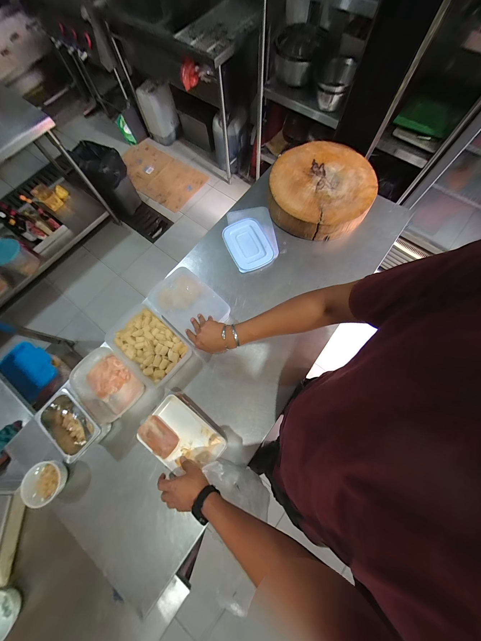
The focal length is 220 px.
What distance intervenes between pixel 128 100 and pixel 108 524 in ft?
9.269

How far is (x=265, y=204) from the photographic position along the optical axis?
86.4cm

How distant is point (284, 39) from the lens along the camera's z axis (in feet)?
3.807

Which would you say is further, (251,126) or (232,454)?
(251,126)

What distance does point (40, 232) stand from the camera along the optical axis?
157.4 cm

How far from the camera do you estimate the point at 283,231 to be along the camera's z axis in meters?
0.812

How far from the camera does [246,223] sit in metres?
0.814

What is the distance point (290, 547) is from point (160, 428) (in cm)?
39.7

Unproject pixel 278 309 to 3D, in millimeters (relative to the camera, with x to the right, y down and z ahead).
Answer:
(89, -26, 511)

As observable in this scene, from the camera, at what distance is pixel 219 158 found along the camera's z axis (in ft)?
6.198

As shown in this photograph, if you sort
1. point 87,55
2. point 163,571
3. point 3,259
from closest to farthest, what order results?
point 163,571, point 3,259, point 87,55

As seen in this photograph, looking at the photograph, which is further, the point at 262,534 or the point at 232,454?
the point at 232,454

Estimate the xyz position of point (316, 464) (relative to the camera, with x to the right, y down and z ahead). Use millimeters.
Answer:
(112, 213, 320)

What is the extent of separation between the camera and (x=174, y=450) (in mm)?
603

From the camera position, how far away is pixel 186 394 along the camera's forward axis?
668 millimetres

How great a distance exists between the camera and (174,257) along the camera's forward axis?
6.046 feet

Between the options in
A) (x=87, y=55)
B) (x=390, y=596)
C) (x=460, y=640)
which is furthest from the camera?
(x=87, y=55)

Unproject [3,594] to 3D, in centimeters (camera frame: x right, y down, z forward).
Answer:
(-63.6, 73.5, 58.0)

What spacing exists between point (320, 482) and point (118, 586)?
2.089 feet

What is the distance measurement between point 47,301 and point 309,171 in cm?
200.1

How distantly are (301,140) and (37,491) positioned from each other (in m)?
2.175

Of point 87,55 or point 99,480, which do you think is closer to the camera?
point 99,480

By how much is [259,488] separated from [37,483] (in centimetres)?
57.7
